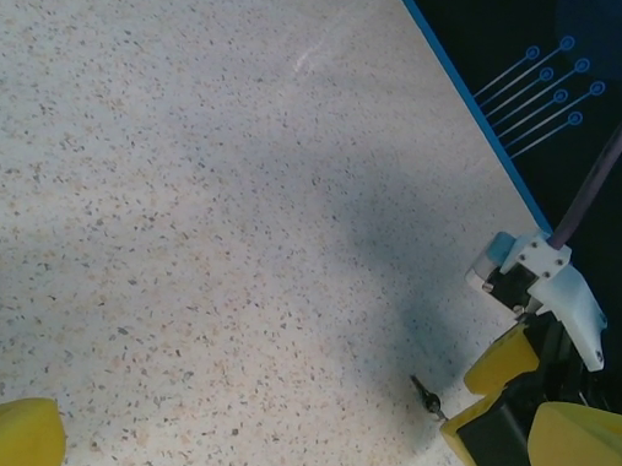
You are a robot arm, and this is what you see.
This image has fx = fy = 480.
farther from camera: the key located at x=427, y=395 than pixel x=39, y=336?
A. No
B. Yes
B
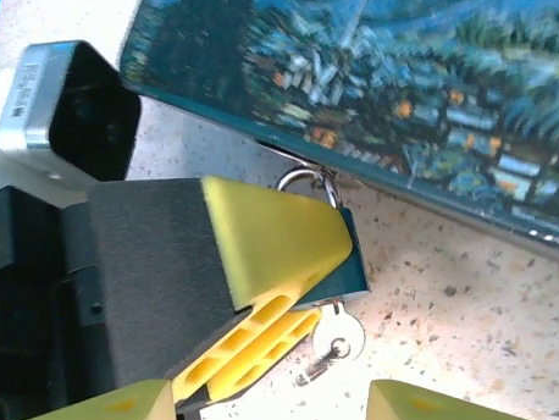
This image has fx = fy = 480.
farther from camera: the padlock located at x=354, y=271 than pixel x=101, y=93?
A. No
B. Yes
A
